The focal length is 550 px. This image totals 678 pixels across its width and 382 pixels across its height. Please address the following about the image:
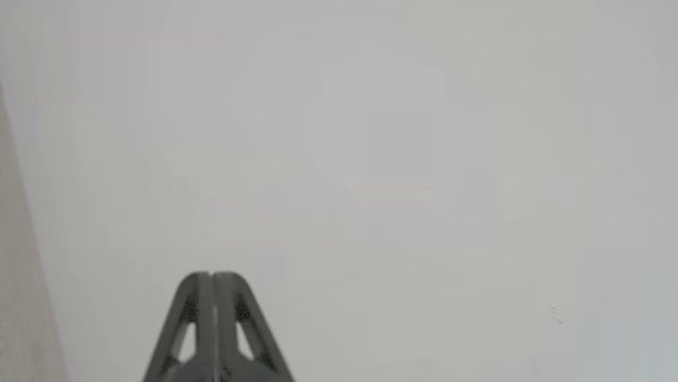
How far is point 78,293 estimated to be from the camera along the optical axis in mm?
642

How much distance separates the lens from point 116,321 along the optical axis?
66.9 cm

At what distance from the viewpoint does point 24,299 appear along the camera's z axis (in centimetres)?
36.3

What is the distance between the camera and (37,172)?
566mm

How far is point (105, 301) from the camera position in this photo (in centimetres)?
65.0

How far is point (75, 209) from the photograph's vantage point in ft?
1.912

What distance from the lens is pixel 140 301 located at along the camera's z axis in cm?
65.3
